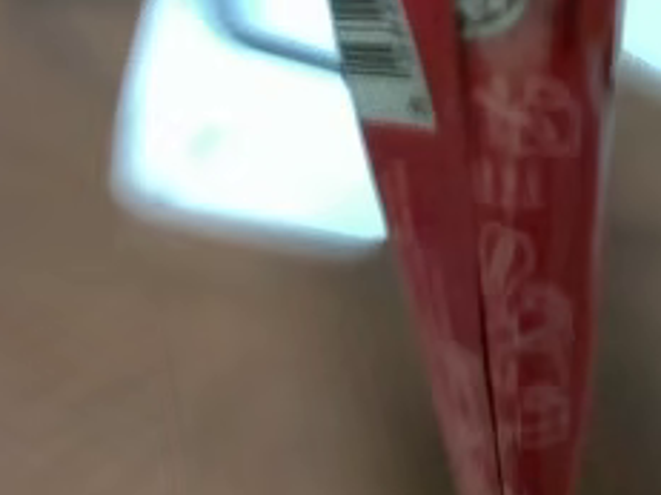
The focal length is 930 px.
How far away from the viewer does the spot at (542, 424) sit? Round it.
about 8 cm
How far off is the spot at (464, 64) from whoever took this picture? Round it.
about 8 cm
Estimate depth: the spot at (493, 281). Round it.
about 8 cm
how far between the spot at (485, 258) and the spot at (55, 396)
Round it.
about 24 cm
